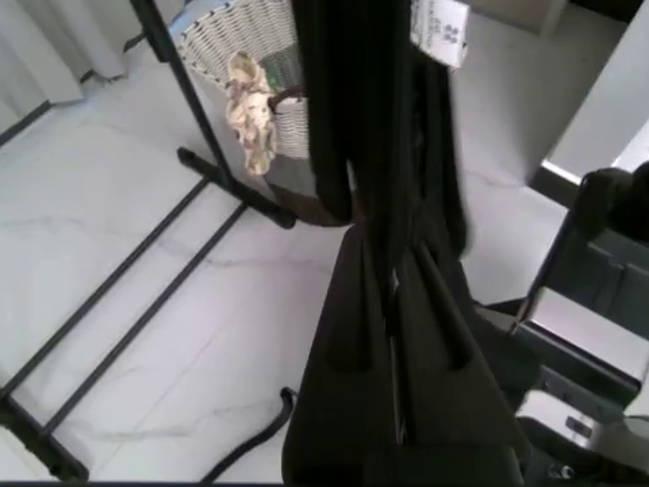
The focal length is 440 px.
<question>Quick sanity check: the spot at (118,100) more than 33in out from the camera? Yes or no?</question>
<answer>yes</answer>
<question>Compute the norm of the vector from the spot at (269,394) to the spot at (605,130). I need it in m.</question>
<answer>0.895m</answer>
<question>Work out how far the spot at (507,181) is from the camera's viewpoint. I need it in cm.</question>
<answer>114.8cm</answer>
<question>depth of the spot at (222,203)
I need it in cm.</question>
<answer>118.5cm</answer>
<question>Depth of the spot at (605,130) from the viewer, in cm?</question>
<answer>87.8cm</answer>
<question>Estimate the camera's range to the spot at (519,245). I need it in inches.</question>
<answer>42.0in</answer>
